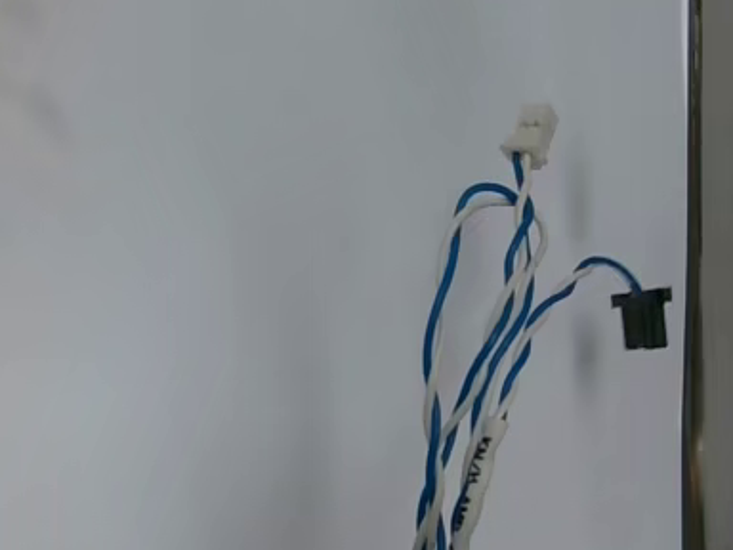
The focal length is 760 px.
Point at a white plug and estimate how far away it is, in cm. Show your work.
Pixel: (535, 132)
Edges: (523, 154), (544, 103)
Apparent span = √((544 - 523)² + (154 - 103)²) = 55 px
Physical span ≈ 1.0 cm
Distance from the camera = focal length × physical span / apparent span = 760 × 1.0 / 55 = 13.8 cm
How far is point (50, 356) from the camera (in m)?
0.15
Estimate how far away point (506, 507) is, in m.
0.17
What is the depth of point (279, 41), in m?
0.14
